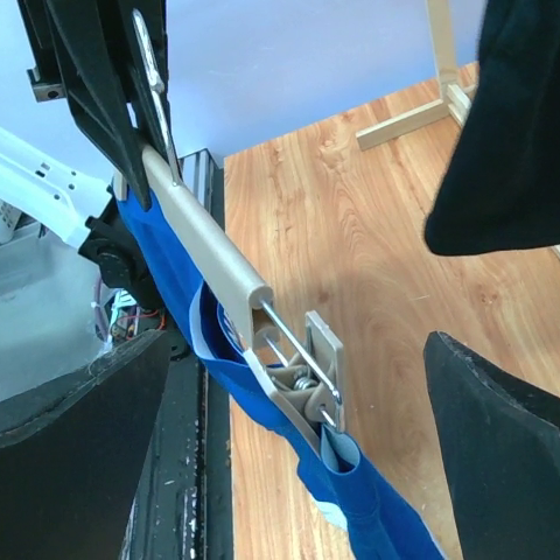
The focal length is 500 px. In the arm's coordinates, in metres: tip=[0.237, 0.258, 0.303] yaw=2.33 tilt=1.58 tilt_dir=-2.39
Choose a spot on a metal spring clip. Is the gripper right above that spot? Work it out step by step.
Metal spring clip: pixel (316, 365)
Where the gripper would land: (305, 357)
Offset right in the image ≈ 0.004 m
Offset up in the image ≈ -0.003 m
Image right, in the arm's axes = (cos(yaw), sin(yaw)) = (cos(2.33), sin(2.33)) = (-0.688, 0.725)
Image up, in the arm's axes = (-sin(yaw), cos(yaw)) = (-0.725, -0.688)
Move = offset right * image right + offset up * image up = 0.004 * (-0.688, 0.725) + (-0.003) * (-0.725, -0.688) = (-0.001, 0.005) m
New position = tip + move = (0.237, 0.258) + (-0.001, 0.005) = (0.236, 0.263) m
Distance to move = sqrt((-0.001)^2 + 0.005^2) = 0.005 m
Lined up (within 0.02 m)? 0.005 < 0.02, so yes
